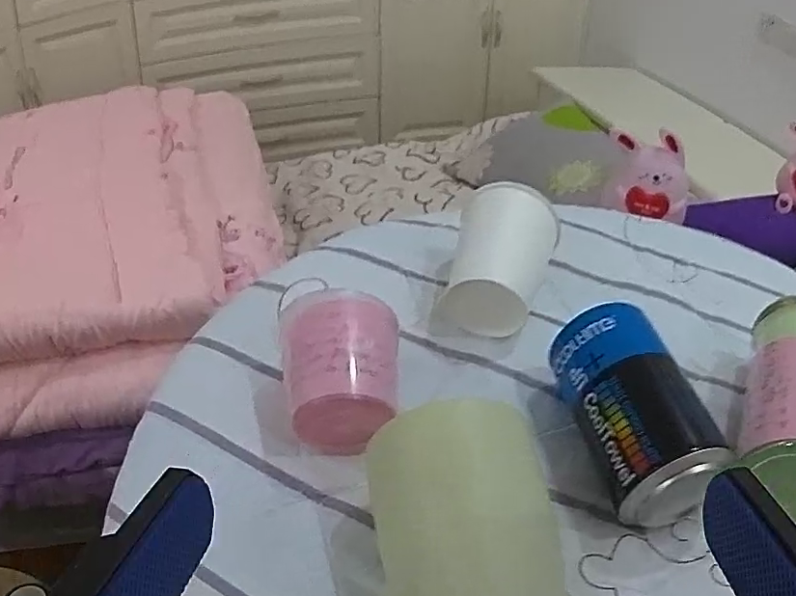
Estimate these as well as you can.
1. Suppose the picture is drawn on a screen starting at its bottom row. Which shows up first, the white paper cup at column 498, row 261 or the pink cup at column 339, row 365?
The pink cup
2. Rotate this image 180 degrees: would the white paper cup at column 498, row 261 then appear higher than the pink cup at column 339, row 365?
No
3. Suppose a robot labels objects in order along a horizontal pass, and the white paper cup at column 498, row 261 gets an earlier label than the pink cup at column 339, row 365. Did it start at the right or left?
Right
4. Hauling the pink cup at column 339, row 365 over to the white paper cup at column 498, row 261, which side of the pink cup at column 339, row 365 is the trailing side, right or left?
Left
